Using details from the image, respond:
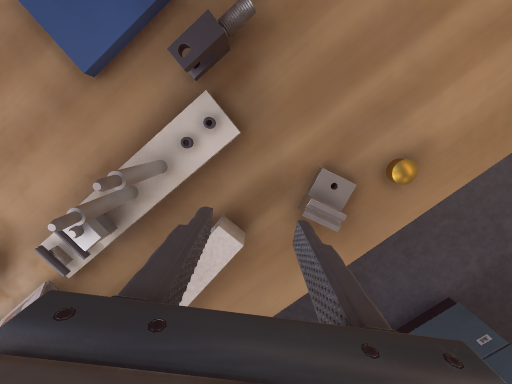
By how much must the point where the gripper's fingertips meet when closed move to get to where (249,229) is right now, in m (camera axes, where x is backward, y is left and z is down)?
(-0.127, 0.007, 0.022)

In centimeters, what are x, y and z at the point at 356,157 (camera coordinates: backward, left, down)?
(-31.1, -13.0, -4.5)

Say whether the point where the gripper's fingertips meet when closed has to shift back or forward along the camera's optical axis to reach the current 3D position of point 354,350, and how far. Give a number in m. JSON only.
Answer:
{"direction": "back", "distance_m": 0.140}

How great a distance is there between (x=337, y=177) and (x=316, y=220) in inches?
2.40

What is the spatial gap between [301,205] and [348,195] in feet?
0.200

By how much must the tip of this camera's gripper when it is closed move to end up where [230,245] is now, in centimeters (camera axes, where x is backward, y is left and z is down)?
(-9.0, 2.9, 3.6)

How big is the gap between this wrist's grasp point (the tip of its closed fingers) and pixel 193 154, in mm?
132

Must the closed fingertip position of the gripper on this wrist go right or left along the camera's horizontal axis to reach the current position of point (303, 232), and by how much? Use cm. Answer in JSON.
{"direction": "right", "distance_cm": 3.7}

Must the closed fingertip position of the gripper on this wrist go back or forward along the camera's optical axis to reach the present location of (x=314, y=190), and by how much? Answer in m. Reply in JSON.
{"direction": "forward", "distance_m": 0.100}

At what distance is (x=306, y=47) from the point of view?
11.11 inches

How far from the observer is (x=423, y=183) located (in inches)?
12.54

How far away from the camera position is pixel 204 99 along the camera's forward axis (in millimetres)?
273

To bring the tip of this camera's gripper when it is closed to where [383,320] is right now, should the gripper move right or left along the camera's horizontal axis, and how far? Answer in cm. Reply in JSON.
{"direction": "right", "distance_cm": 5.3}

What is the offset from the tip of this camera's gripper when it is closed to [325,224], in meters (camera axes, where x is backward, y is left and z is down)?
(-0.090, -0.088, 0.010)

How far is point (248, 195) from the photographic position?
1.059ft

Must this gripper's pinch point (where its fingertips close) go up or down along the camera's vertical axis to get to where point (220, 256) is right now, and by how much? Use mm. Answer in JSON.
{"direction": "down", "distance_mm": 50}

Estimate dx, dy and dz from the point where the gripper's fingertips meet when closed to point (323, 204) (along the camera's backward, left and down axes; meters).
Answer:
(-0.084, -0.084, -0.015)

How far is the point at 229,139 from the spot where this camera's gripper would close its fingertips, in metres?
0.123

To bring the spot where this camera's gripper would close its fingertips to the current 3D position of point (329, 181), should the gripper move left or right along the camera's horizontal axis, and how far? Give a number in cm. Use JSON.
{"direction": "right", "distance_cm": 9.5}

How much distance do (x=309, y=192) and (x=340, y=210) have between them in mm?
46
